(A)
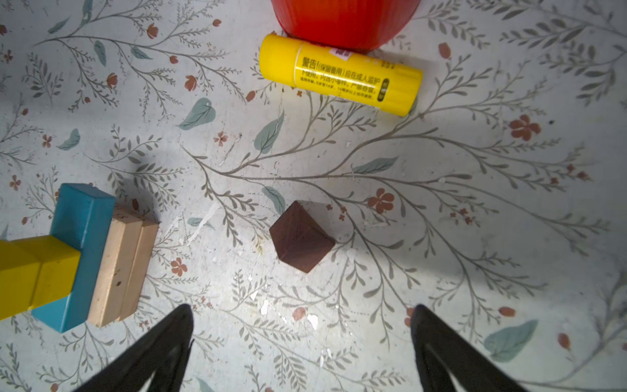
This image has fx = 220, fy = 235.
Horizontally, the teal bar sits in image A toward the left.
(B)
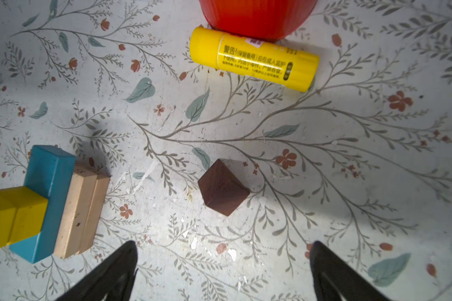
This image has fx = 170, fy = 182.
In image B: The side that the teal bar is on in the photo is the left.
